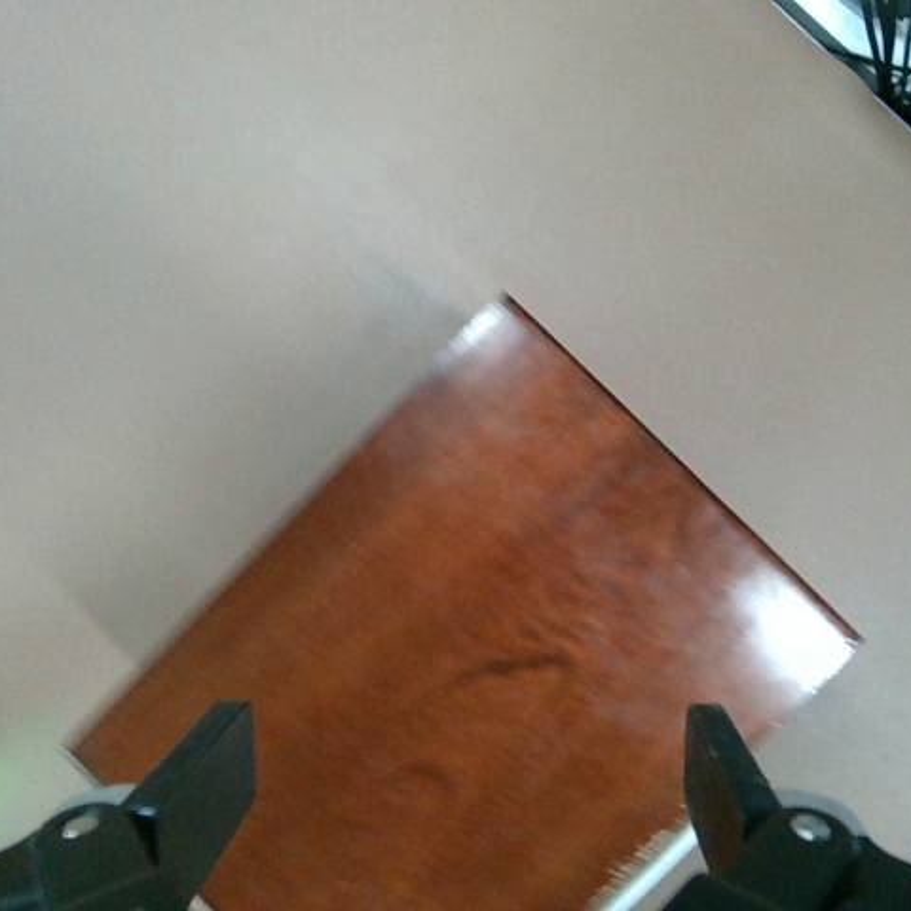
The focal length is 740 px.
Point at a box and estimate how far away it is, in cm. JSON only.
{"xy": [509, 627], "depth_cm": 38.0}
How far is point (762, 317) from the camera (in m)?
0.588
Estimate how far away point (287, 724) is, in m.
0.385
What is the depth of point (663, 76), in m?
0.598
